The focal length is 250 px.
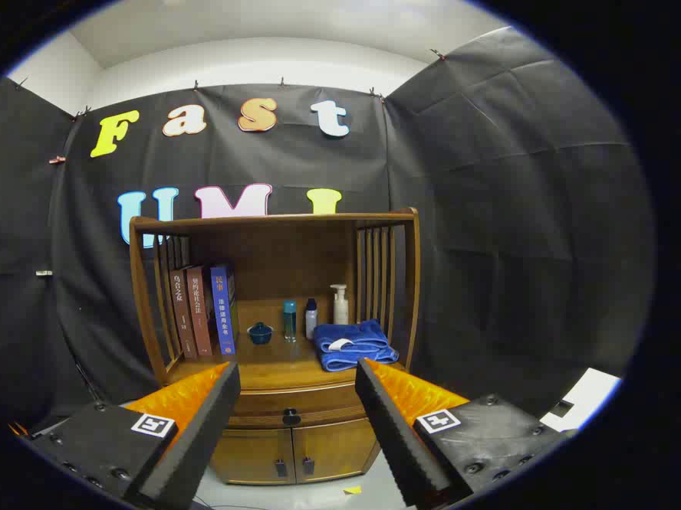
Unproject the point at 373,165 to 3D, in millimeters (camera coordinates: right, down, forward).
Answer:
(182, -525, 1209)

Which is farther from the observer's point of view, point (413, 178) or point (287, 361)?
point (413, 178)

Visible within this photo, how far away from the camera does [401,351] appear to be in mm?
526

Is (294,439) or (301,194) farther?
(301,194)

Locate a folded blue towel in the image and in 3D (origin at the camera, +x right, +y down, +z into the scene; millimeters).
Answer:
(354, 344), at (39, 237, 547)

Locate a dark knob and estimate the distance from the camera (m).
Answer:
(291, 417), 0.401 m

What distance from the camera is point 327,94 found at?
3.713 feet

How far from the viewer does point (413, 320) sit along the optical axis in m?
0.50

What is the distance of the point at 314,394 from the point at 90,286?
120.2 cm

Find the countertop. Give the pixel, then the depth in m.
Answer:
[281, 371], 0.508 m

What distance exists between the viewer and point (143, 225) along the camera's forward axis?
13.59 inches

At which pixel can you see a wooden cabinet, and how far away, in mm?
(274, 298), 763 mm

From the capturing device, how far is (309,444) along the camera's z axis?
444 millimetres

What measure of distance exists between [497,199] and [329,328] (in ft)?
2.61

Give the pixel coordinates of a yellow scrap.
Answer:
(352,490)

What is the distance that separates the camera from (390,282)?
1.967ft

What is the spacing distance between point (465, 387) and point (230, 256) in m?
1.15

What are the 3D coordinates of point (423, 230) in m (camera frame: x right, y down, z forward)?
(0.410, -0.135, 1.179)

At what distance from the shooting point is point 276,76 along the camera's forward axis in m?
1.01

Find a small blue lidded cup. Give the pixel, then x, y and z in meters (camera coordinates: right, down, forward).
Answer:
(261, 333), at (-0.214, 0.251, 0.639)

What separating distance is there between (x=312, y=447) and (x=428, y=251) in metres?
1.02

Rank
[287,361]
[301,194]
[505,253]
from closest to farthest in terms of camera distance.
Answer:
1. [287,361]
2. [505,253]
3. [301,194]

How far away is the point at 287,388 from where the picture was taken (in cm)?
43.4
